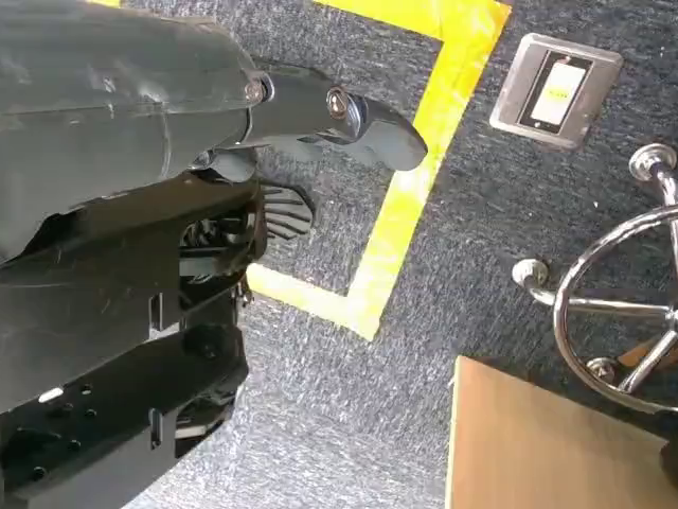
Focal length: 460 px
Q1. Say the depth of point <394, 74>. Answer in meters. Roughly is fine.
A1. 0.65 meters

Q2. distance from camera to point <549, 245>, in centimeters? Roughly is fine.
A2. 72 centimeters

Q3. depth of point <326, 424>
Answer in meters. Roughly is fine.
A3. 1.05 meters

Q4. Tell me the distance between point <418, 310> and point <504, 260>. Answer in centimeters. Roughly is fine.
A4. 17 centimeters

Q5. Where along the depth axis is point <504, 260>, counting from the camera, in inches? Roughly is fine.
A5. 29 inches

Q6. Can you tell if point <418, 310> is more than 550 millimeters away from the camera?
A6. yes

